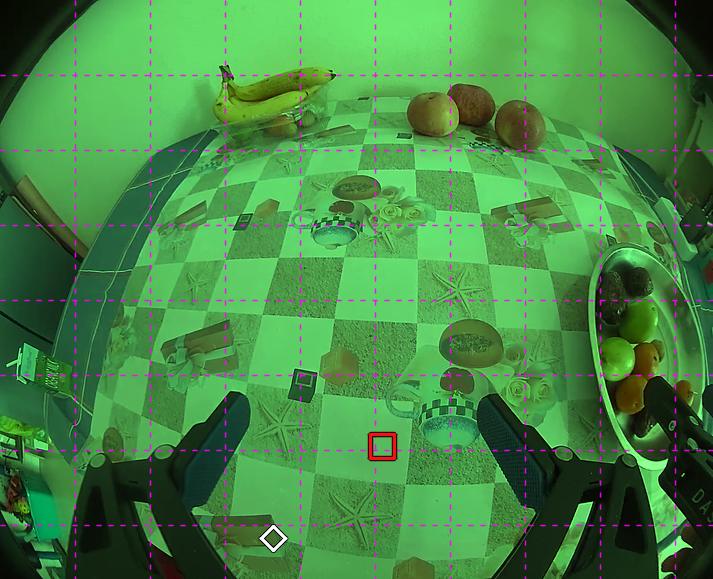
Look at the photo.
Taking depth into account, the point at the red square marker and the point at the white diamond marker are 11.5 centimetres apart.
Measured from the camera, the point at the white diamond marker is 14.5 centimetres away.
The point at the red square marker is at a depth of 17.1 centimetres.
